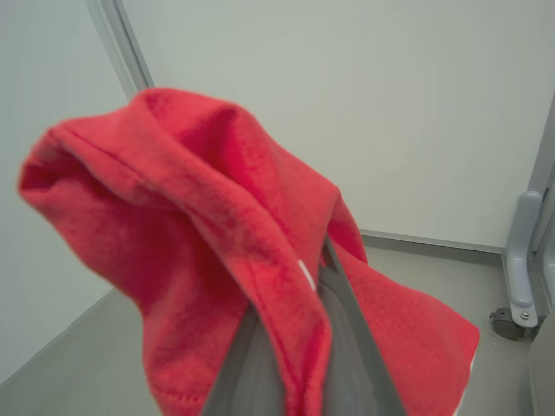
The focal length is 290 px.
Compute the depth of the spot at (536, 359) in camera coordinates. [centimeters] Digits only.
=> 37.1
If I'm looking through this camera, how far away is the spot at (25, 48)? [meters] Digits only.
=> 0.573
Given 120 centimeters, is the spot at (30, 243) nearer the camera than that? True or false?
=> true
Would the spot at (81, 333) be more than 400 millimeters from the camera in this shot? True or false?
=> true
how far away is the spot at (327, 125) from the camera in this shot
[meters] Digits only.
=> 0.673
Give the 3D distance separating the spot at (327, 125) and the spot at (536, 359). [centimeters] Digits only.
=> 56.9
